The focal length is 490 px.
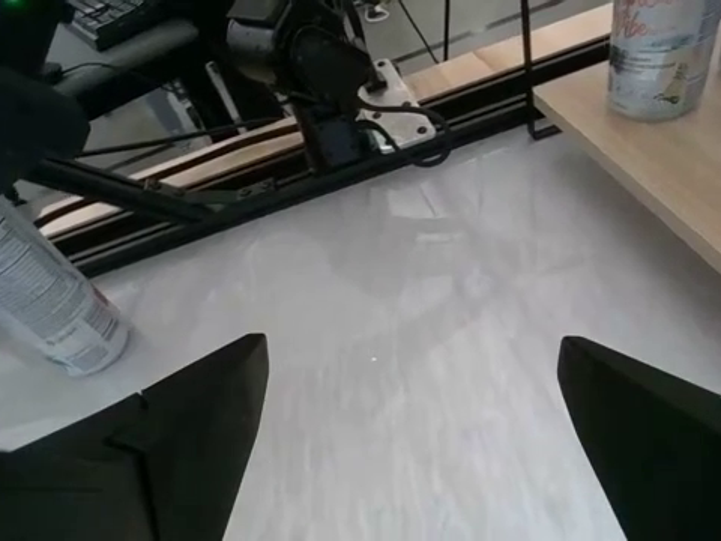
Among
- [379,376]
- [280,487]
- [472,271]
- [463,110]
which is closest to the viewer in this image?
[280,487]

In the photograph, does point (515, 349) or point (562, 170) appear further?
point (562, 170)

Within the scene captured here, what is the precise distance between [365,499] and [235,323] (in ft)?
0.54

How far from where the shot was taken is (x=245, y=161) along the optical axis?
1.563 feet

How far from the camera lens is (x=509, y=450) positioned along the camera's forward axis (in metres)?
0.24

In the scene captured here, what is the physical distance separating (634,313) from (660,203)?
2.52 inches

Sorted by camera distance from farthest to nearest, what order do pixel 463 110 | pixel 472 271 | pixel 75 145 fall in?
pixel 463 110
pixel 472 271
pixel 75 145

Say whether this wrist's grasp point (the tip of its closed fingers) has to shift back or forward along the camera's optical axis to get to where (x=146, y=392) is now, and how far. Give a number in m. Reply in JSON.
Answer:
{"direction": "back", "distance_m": 0.034}

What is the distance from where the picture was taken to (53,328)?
324 millimetres

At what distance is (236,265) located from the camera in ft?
1.31

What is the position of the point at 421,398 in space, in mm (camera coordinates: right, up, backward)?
(35, -73, -275)

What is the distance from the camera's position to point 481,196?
37.9 centimetres

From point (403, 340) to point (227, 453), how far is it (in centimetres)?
22.9

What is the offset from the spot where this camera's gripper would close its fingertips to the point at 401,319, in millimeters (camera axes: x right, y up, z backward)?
(14, -13, -209)

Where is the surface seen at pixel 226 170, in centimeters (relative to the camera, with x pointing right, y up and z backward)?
(-13.1, 9.7, -47.5)

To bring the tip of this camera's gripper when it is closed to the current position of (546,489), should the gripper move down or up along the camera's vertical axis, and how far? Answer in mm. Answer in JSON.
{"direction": "down", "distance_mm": 84}

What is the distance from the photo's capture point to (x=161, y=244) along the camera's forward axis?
1.431 feet

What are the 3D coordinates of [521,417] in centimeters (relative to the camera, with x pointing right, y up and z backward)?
(8.5, -7.7, -25.2)

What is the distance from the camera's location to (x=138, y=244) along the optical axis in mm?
433

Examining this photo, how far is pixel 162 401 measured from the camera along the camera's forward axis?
71 mm

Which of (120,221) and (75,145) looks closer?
(75,145)

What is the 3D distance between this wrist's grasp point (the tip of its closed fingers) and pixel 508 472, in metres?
0.16

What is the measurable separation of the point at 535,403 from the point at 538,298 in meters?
0.07

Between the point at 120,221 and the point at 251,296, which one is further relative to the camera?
the point at 120,221

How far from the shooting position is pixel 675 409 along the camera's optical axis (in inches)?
2.75

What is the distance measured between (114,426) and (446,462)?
0.21m

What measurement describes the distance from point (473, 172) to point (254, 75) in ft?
0.63
